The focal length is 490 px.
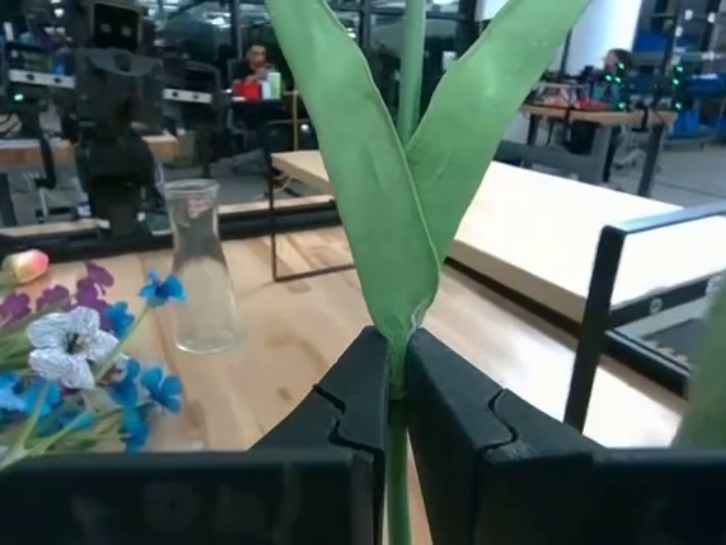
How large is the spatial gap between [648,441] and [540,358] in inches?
4.37

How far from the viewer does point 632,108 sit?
3083 millimetres

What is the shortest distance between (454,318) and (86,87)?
1.331 feet

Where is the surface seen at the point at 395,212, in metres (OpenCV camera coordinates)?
(0.007, -0.012, 0.100)

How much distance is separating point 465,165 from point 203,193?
1.087 feet

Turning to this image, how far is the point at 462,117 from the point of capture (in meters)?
0.11

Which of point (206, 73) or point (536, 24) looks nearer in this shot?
point (536, 24)

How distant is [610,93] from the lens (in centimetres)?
315.4

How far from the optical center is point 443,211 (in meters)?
0.10

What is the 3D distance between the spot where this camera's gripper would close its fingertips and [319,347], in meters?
0.34

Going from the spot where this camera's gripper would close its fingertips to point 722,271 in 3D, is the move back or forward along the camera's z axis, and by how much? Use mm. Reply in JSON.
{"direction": "forward", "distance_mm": 130}

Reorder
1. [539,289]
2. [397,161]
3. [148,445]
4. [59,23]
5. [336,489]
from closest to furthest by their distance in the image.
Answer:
[336,489] → [397,161] → [539,289] → [148,445] → [59,23]

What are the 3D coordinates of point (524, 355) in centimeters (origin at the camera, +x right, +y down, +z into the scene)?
(14.4, 7.4, 44.1)

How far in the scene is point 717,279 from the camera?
0.768 feet

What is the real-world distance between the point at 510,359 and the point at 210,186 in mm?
295

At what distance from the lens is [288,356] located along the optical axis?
42.7cm

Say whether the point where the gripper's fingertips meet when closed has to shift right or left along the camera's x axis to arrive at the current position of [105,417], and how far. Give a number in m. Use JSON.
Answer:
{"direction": "left", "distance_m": 0.170}

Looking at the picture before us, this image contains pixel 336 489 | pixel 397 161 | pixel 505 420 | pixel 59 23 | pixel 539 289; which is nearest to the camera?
pixel 336 489

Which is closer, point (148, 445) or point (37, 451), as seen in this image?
point (37, 451)

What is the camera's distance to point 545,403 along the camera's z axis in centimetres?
37.8

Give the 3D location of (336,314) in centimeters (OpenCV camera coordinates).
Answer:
(-2.7, 4.2, 50.3)

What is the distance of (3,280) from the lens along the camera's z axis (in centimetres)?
54.8

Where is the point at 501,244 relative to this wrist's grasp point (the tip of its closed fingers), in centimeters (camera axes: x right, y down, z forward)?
(6.7, -3.3, 16.2)

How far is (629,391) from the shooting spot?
39.5 centimetres

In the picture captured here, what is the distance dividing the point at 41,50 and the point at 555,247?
1.498 ft

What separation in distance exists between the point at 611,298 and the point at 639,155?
3738 mm

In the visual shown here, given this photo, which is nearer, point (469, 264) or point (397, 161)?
point (397, 161)
